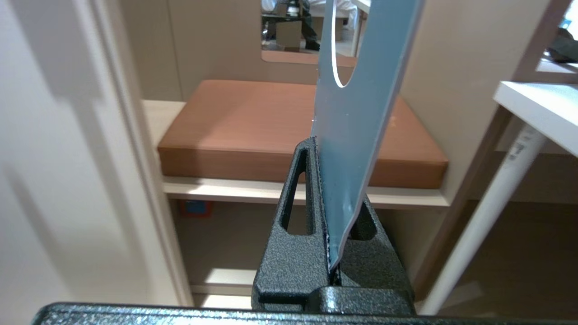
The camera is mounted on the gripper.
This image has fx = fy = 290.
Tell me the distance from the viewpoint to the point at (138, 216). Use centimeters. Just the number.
55.4

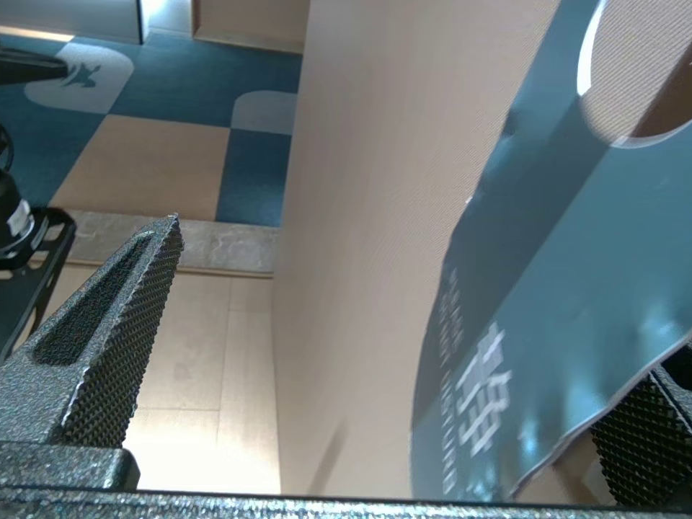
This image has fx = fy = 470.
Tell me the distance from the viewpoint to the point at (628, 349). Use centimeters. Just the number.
8.8

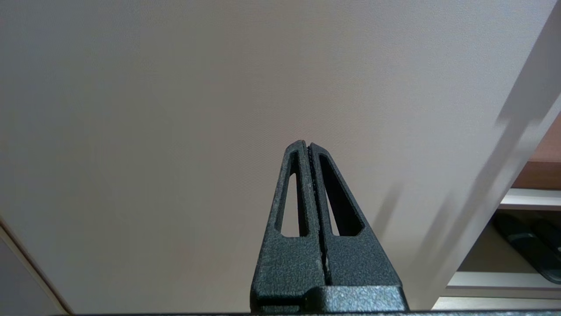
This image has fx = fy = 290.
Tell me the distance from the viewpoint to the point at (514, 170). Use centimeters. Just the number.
49.0

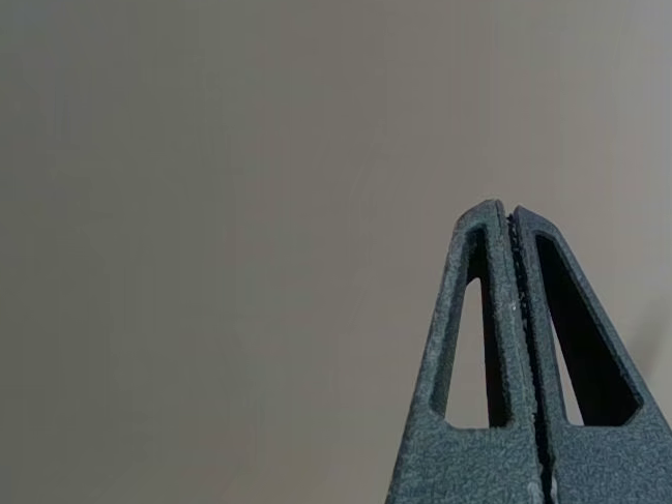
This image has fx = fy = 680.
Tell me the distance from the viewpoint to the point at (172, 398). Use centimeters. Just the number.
56.9

